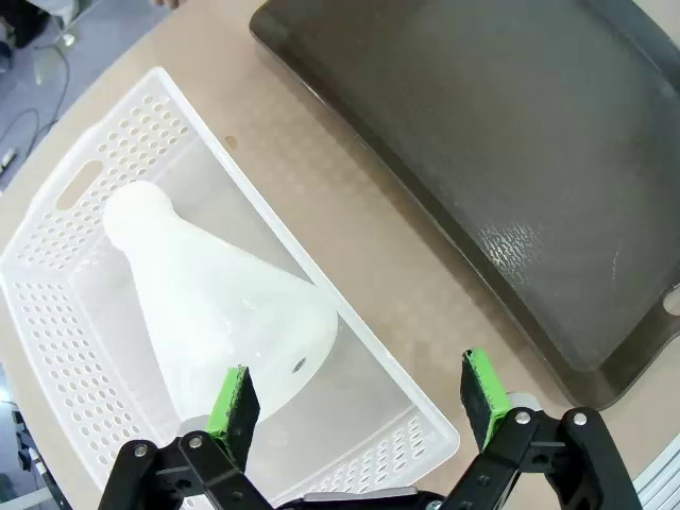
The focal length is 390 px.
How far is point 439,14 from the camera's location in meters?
0.261

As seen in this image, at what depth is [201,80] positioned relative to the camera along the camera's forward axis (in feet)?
0.950

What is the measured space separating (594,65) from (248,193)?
286 millimetres

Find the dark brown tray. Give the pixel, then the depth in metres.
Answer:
(510, 159), 0.239 metres

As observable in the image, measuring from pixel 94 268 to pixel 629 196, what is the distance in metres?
0.428

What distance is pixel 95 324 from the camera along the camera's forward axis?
0.276 metres

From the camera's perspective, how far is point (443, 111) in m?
0.250

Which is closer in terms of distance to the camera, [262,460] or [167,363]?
[167,363]

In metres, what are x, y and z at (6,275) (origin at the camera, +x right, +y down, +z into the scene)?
(-0.262, 0.012, 0.222)

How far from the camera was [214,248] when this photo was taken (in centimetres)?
20.2

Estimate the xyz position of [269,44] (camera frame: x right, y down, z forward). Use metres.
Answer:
(-0.055, -0.168, 0.264)

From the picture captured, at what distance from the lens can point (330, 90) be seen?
0.869ft

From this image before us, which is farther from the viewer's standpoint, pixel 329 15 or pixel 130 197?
pixel 329 15

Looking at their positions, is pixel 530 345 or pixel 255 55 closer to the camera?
pixel 530 345

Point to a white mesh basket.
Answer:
[58,330]

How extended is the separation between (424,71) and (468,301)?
0.167 m

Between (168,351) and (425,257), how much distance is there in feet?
0.535

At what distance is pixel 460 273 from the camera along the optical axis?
23.8 centimetres

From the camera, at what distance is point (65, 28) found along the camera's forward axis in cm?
138.5
